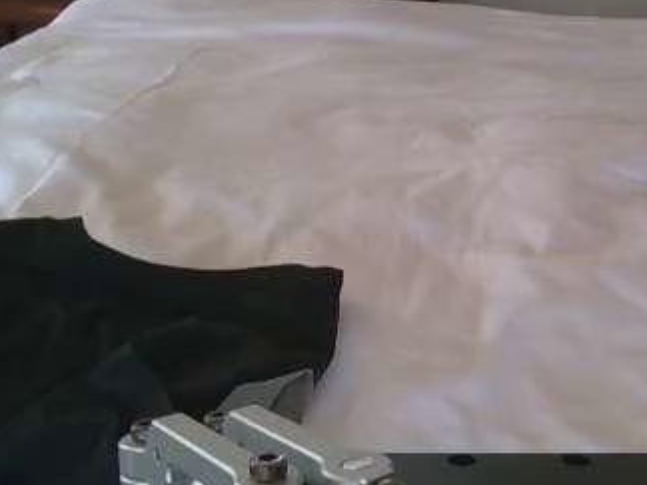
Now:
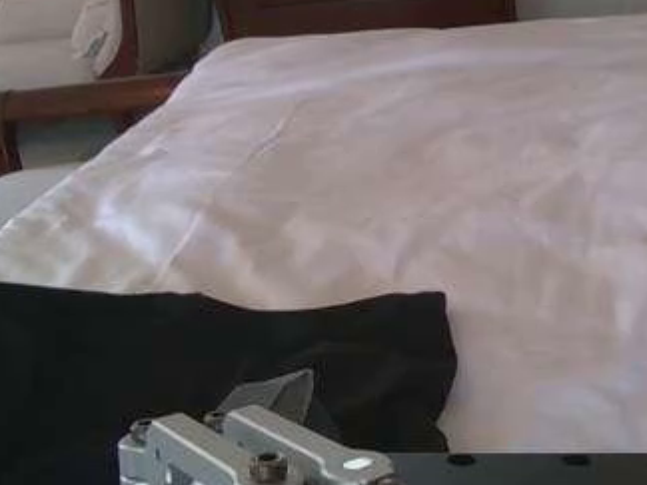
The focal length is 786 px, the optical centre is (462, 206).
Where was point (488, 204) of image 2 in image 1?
[372, 190]
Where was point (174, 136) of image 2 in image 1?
[51, 64]
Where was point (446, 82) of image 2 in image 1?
[351, 54]
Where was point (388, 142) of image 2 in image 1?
[280, 108]
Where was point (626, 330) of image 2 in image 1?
[488, 341]
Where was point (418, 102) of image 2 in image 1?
[319, 70]
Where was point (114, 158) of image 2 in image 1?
out of view
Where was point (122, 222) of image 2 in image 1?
out of view
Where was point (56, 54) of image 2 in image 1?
out of view
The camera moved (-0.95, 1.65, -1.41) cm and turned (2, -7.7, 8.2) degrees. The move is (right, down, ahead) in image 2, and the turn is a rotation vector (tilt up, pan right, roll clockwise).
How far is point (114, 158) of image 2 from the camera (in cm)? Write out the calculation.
In image 1: out of view, so can't triangulate
Depth: about 103.2 cm
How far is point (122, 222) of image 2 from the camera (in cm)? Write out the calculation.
In image 1: out of view, so can't triangulate
Depth: about 82.6 cm
